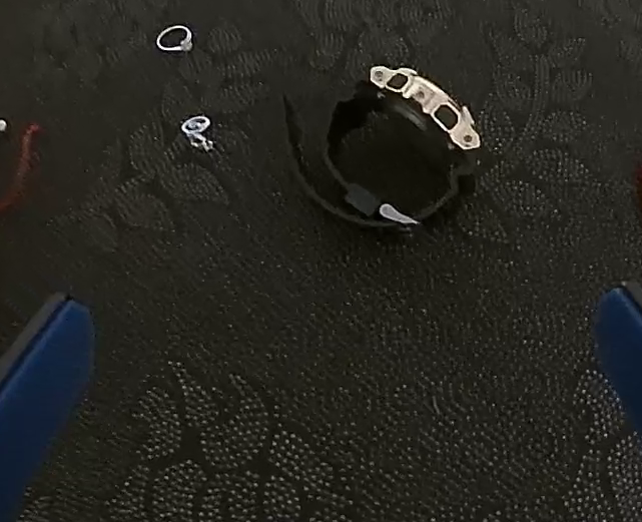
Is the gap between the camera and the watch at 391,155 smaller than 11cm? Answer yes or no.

no

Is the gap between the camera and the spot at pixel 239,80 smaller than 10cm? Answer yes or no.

no

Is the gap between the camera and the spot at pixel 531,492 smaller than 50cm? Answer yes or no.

yes

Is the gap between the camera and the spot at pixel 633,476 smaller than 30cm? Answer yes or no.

yes

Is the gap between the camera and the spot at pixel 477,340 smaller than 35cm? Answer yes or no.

yes

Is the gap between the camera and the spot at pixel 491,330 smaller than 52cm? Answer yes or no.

yes

